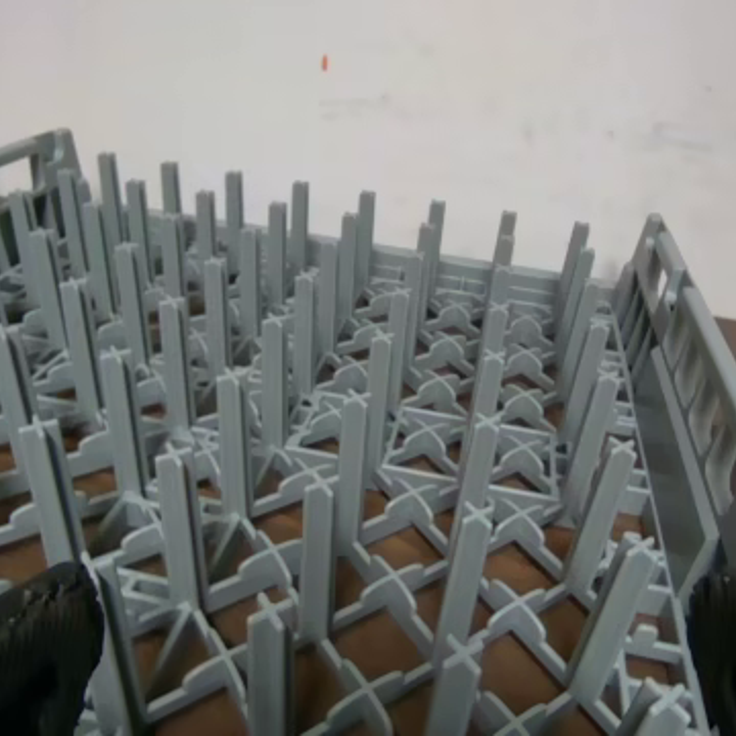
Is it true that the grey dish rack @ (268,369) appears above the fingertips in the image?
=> yes
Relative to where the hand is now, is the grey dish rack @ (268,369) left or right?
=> left
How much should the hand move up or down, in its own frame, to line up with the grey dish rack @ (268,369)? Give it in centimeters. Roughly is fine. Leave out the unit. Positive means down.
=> 7
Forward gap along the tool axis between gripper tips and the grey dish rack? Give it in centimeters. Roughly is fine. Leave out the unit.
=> 23
